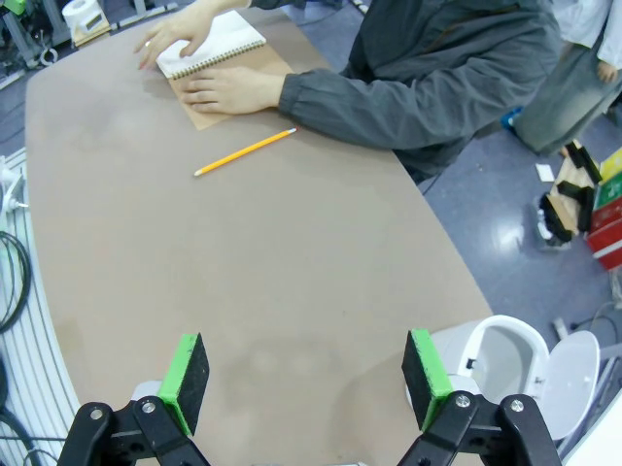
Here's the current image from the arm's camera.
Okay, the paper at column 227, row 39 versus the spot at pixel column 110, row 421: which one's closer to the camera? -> The spot at pixel column 110, row 421
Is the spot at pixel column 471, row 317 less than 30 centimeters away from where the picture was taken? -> No
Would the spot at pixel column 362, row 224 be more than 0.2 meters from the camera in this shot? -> Yes
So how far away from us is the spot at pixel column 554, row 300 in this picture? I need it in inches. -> Approximately 60.7 inches
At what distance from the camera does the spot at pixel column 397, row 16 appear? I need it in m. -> Approximately 0.516 meters
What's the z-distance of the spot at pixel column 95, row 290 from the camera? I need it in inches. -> Approximately 16.9 inches
